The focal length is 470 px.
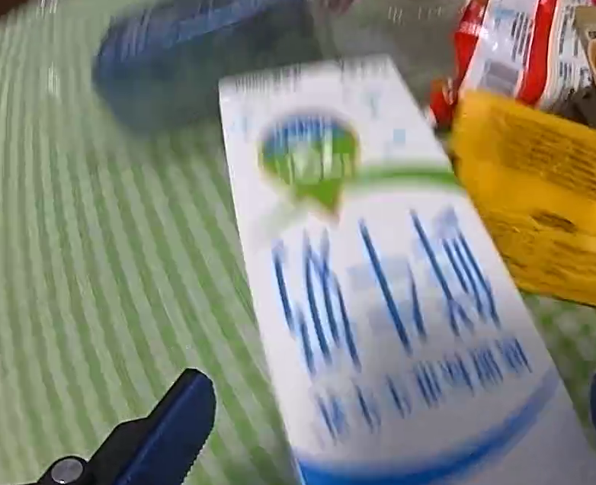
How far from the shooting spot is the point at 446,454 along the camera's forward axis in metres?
0.105

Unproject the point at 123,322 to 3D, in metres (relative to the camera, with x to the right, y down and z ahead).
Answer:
(-0.084, 0.037, 0.210)

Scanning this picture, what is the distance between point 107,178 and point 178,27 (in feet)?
0.320

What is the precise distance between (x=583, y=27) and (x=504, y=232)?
0.126 meters

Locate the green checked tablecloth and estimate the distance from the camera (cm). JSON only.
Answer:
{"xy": [46, 253], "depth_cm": 23.9}

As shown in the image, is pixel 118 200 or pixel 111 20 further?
pixel 111 20

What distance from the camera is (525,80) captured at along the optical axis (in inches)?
7.67

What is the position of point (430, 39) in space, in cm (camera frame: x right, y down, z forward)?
(6.6, -10.8, 22.3)

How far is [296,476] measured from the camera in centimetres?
16.3

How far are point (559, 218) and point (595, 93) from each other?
0.075 m

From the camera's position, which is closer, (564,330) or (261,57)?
(564,330)

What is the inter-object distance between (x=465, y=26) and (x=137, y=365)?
225mm

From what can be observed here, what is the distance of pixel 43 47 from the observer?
380 mm

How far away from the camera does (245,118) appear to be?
18.5 cm

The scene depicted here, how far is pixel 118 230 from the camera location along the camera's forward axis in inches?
9.48

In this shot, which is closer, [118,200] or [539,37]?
[539,37]

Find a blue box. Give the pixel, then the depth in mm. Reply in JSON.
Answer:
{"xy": [200, 46], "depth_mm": 214}

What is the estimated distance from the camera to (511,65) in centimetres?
19.9

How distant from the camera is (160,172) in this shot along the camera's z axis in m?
0.260
